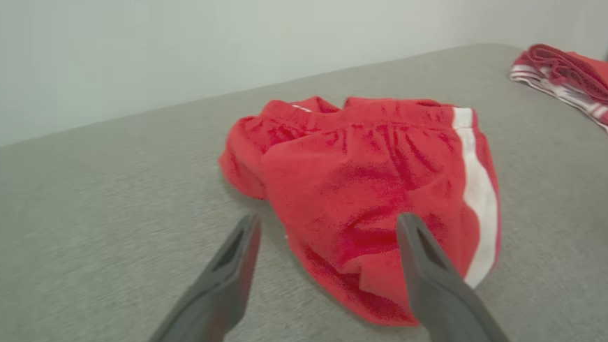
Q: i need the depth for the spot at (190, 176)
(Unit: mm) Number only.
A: 287
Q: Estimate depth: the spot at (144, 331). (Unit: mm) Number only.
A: 184
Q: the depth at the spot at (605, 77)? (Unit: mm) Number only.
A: 367
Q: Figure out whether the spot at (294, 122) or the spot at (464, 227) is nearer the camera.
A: spot at (464, 227)
